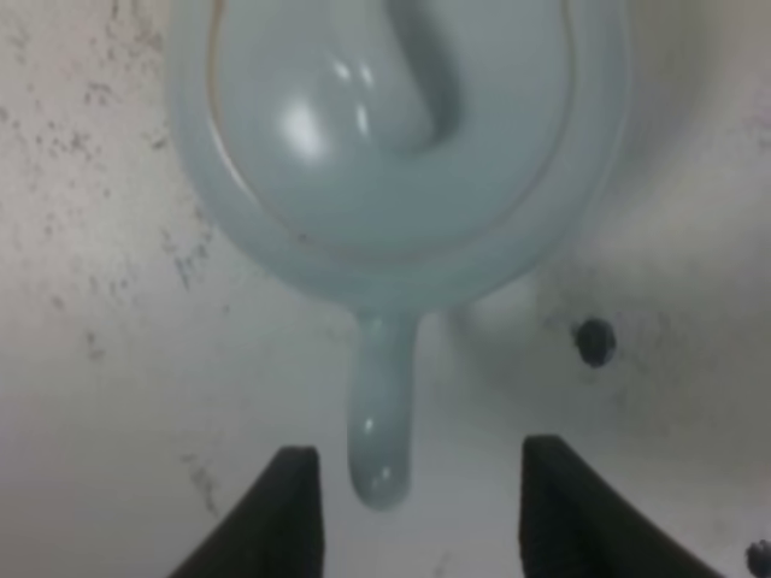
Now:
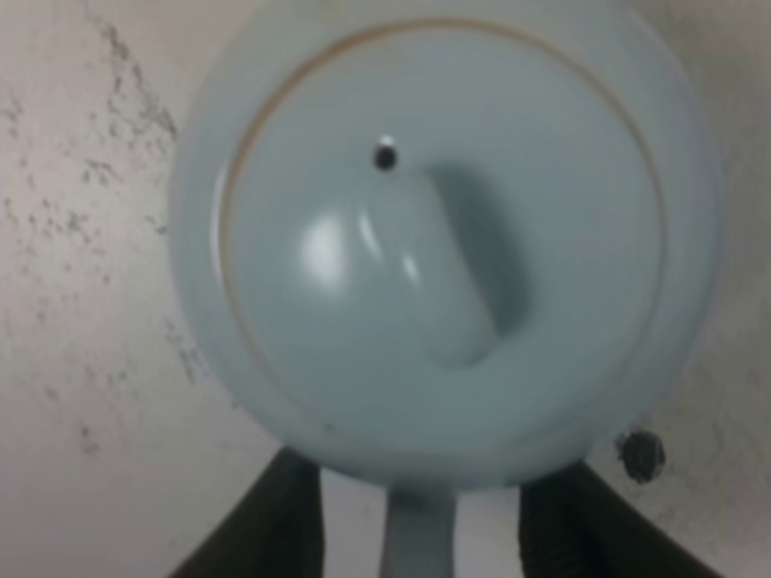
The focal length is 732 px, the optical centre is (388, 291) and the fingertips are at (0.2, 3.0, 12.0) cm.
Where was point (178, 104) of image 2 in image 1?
[165, 18]
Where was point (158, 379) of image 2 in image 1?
[156, 286]
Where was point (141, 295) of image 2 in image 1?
[139, 207]
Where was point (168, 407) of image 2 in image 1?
[165, 312]
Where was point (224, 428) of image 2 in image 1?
[217, 329]
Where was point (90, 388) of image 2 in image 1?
[95, 296]
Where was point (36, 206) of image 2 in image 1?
[43, 127]
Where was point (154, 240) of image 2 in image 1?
[151, 155]
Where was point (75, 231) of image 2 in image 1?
[78, 150]
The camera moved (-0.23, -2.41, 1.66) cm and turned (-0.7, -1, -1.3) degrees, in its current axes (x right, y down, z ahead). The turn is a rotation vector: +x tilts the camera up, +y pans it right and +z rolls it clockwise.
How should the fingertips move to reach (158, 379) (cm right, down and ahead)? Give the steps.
Same point in image 1: (156, 286)
Lens distortion: small
With the camera's turn undone = (156, 286) rotated by (0.7, 1, 1.3) degrees = (170, 272)
Disparity in y = 272 - 379 = -107 px
Pixels from centre = 272 - 291 = -19 px
Depth = (focal length * move down - pixels from centre * move ahead) / disparity = (732 * (-2.41) - (-19) * 1.66) / (-107) = (-1764.12 - (-31.54)) / (-107) = -1732.58 / (-107) = 16.2 cm
Right of the camera = (x - centre x) * depth / focal length = (158 - 388) * 16.2 / 732 = -5.1 cm
Down from the camera = (y - centre y) * depth / focal length = (379 - 291) * 16.2 / 732 = 1.9 cm
From the fingertips = (right, down, depth) - fingertips = (-5.1, 1.9, 16.2) - (0.2, 3.0, 12.0) = (-5.3, -1.1, 4.2) cm
Between the fingers? no
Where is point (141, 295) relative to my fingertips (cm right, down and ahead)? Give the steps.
Same point in image 1: (139, 207)
Lens distortion: small
With the camera's turn undone = (139, 207) rotated by (0.7, 1, 1.3) degrees = (155, 193)
Disparity in y = 193 - 295 = -102 px
Pixels from centre = 193 - 291 = -98 px
Depth = (focal length * move down - pixels from centre * move ahead) / disparity = (732 * (-2.41) - (-98) * 1.66) / (-102) = (-1764.12 - (-162.68)) / (-102) = -1601.44 / (-102) = 15.7 cm
Right of the camera = (x - centre x) * depth / focal length = (141 - 388) * 15.7 / 732 = -5.3 cm
Down from the camera = (y - centre y) * depth / focal length = (295 - 291) * 15.7 / 732 = 0.1 cm
From the fingertips = (right, down, depth) - fingertips = (-5.3, 0.1, 15.7) - (0.2, 3.0, 12.0) = (-5.5, -2.9, 3.7) cm
Between the fingers? no
